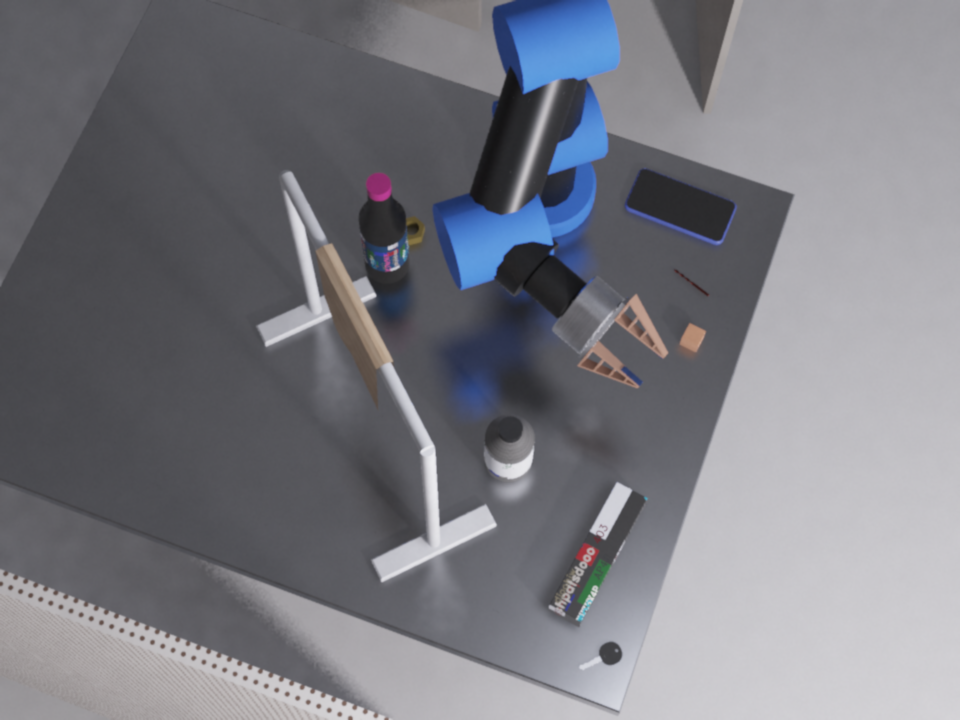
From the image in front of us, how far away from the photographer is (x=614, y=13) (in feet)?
9.94

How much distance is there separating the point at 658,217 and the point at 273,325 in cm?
53.8

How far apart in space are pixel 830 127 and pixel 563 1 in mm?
1284

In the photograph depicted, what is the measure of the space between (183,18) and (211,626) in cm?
98.1

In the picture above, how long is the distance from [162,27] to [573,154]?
671mm

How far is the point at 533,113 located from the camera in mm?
1819

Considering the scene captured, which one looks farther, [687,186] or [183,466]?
[687,186]

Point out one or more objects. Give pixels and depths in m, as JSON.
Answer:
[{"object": "block", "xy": [692, 337], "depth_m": 2.075}]

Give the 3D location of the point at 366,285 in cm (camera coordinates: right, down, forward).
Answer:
(-15.1, -9.9, 211.1)

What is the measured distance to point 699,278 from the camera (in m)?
2.13

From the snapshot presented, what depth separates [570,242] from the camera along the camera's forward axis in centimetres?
214.9

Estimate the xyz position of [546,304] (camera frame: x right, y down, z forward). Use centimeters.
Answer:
(7.9, -6.6, 188.6)

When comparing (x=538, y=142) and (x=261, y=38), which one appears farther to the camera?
(x=261, y=38)

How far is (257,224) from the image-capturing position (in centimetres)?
215.5

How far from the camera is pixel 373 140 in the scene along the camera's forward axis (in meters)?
2.20

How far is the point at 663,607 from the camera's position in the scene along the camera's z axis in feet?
8.59

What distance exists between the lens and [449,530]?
6.533ft

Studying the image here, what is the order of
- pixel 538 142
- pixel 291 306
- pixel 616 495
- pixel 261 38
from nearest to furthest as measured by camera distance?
1. pixel 538 142
2. pixel 616 495
3. pixel 291 306
4. pixel 261 38
